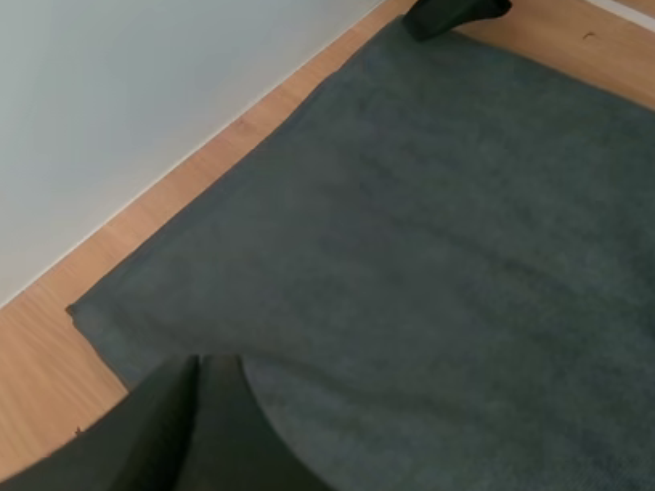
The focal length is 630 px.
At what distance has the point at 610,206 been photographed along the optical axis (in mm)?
422

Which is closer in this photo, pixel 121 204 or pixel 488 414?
pixel 488 414

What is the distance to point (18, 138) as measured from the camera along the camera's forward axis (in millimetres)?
353

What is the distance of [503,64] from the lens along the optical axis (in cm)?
48.2

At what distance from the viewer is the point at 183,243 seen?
0.441 metres

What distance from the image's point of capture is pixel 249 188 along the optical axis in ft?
1.507

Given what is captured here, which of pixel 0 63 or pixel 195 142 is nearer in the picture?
pixel 0 63

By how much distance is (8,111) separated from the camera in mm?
336

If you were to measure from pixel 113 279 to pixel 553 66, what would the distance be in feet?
1.194

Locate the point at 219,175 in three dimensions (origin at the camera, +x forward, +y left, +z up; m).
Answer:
(0.469, 0.083, 0.053)

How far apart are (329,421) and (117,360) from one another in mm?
144

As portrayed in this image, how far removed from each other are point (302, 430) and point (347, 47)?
31.3cm

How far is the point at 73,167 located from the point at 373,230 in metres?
0.206

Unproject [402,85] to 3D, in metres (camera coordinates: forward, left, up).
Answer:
(0.486, -0.057, 0.124)

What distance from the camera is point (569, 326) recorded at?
0.384 m

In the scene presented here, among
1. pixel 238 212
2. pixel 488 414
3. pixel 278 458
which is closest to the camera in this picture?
pixel 278 458

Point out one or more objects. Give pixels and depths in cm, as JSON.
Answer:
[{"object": "towel", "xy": [498, 259], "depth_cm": 41.2}]

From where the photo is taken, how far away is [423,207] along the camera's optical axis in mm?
437
